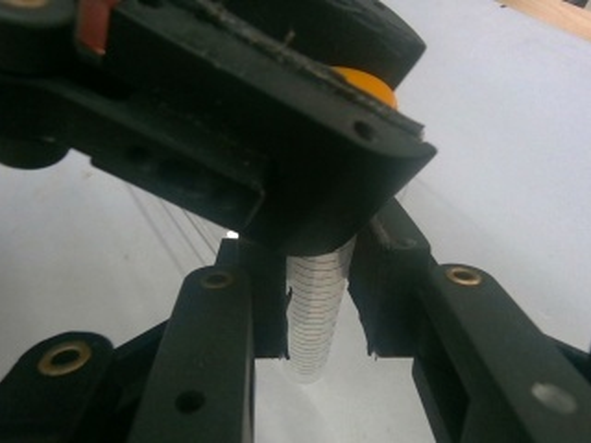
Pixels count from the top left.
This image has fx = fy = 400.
From where this photo was taken, how far away is the cap at <370, 85>?
Answer:
60 mm.
Which is more close to camera, the point at <45, 272> or the point at <440, 414>?
Answer:
The point at <440, 414>.
Is the point at <556, 401> out past 70 mm from the camera?
Answer:
Nope.
Estimate the extra distance from the camera to the point at <564, 41> compared with the point at <556, 226>.
Answer:
117 mm.
